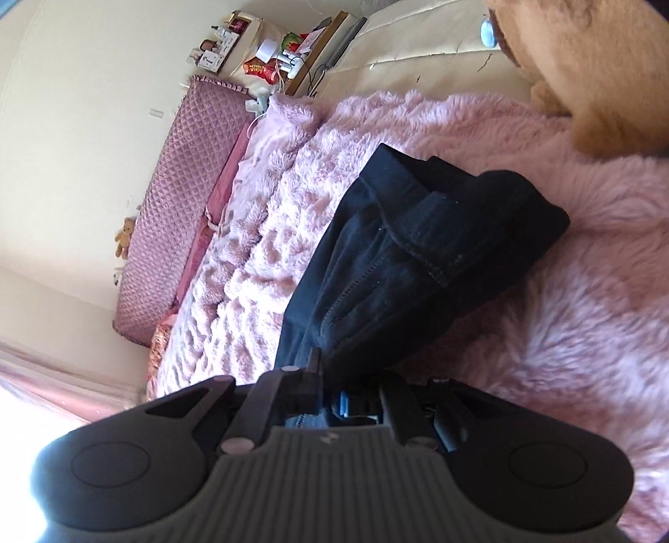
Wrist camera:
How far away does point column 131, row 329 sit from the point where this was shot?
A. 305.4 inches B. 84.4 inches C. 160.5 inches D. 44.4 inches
B.
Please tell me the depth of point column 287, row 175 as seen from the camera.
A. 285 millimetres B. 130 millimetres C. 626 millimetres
C.
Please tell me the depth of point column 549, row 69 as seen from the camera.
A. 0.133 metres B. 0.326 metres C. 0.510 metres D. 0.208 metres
A.
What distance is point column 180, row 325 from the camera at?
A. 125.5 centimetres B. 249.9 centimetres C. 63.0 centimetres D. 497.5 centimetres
A.
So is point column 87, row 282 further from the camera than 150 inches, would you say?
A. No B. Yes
A.
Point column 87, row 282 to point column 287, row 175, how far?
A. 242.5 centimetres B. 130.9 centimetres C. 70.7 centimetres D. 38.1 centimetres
A.
